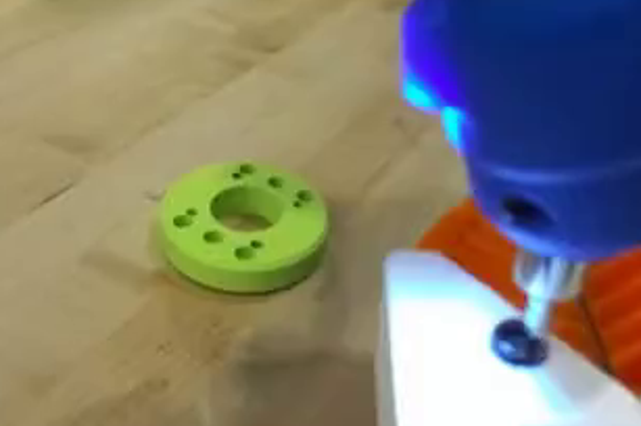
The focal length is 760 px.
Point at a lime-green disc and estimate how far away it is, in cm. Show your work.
Location: (243, 218)
Endpoints: (157, 226), (326, 226)
Apparent size = 326 - 157 = 169 px
True size ≈ 8.7 cm
Depth = focal length · true size / apparent size = 760 · 8.7 / 169 = 39.1 cm
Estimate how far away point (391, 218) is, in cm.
45.1
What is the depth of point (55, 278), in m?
0.374
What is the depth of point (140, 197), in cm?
43.2
